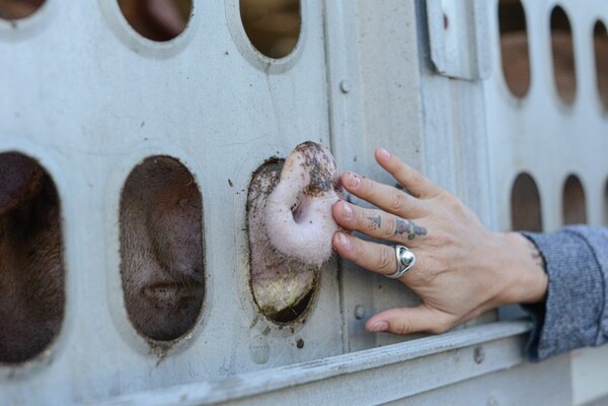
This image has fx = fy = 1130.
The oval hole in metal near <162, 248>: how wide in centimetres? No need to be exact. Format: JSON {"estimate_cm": 6}
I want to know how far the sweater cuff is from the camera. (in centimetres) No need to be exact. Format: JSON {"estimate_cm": 104}
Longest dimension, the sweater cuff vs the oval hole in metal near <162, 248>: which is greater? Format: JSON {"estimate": "oval hole in metal"}
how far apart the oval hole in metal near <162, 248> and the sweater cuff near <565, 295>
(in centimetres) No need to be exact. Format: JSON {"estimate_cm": 38}
